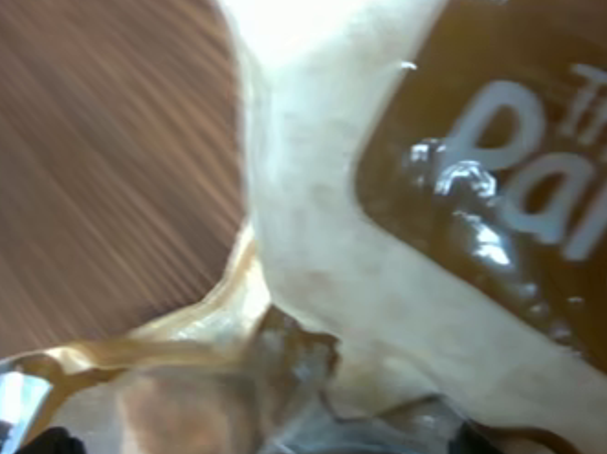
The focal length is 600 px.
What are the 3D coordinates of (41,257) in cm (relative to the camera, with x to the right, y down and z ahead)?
(-8.1, 0.9, 17.9)

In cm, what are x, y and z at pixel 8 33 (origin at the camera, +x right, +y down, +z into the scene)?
(-9.2, -6.0, 18.3)

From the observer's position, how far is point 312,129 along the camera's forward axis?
80 millimetres

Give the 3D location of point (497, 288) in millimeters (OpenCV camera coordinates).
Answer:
(25, 8, 77)

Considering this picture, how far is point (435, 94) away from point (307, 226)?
0.02 meters

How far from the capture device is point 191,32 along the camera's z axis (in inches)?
5.81

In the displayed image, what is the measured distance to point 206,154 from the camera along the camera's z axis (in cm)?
14.7

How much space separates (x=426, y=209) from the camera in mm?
78

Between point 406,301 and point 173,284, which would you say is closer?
point 406,301

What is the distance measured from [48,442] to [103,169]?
96 millimetres

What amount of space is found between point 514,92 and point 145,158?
0.344 feet

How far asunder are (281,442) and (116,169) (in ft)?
0.30

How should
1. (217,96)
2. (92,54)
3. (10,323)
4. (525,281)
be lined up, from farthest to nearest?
(10,323) → (92,54) → (217,96) → (525,281)

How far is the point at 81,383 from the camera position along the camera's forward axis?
11.4 cm

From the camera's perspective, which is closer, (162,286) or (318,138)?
(318,138)

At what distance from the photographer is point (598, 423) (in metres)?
0.08

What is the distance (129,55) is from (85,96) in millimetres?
20

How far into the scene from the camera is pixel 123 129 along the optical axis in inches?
6.29

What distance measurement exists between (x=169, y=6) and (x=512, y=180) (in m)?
0.11

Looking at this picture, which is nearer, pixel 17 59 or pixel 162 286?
pixel 162 286

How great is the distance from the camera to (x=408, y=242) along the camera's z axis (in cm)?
7.9

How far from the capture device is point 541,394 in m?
0.08

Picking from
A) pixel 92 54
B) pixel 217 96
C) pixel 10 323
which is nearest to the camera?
pixel 217 96
